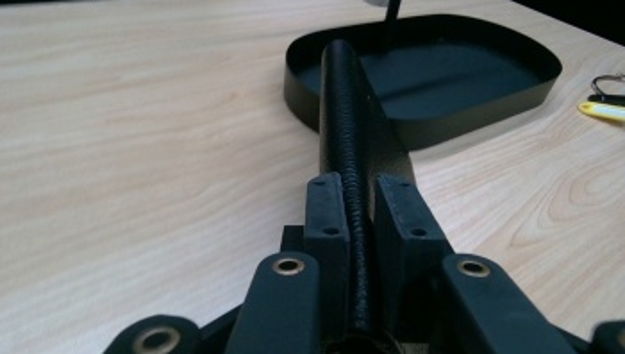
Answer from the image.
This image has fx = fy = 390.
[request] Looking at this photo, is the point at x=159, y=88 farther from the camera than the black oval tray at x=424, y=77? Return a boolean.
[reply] false
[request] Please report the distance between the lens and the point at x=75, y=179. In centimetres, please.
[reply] Its depth is about 23.1 centimetres.
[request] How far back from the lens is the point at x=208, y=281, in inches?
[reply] Around 7.5 inches.
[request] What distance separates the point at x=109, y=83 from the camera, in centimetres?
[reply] It's about 31.3 centimetres away.
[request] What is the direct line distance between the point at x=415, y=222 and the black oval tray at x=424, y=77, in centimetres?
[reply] approx 33.4 centimetres
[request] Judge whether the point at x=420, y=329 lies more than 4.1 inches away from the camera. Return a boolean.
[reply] false
